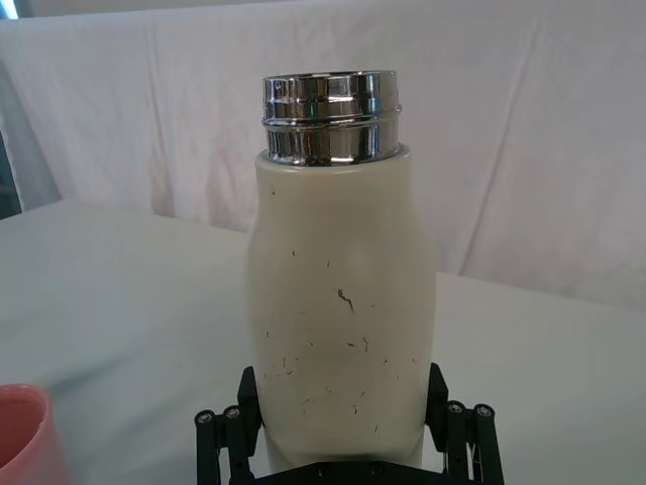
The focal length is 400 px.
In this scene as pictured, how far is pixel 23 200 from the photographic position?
81.4 cm

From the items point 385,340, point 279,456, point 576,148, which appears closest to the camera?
point 385,340

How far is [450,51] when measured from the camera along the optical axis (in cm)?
43.1

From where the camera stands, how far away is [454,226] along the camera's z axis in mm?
504

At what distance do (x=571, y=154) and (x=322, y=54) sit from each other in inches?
12.25

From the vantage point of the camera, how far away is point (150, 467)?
260 mm

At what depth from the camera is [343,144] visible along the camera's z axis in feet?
0.350

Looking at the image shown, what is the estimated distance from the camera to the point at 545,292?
493 mm

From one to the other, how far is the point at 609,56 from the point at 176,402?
502mm

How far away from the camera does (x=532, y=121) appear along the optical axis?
42.5 cm

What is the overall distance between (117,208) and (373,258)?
2.493ft

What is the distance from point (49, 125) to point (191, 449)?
740 millimetres

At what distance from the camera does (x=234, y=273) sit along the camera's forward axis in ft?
1.644

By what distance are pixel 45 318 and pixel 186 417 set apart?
22.7cm

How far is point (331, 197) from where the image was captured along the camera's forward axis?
0.355 feet

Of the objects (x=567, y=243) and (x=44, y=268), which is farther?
(x=44, y=268)

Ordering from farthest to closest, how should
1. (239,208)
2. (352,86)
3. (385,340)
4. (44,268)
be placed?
(239,208)
(44,268)
(385,340)
(352,86)

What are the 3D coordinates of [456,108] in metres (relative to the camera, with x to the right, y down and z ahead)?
(0.148, -0.160, 0.450)

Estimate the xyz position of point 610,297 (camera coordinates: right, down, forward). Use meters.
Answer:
(0.336, 0.058, 0.466)

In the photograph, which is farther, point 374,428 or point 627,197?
point 627,197

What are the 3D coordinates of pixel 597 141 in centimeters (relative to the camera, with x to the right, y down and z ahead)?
(28.2, -11.2, 41.1)

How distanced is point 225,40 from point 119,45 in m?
0.202
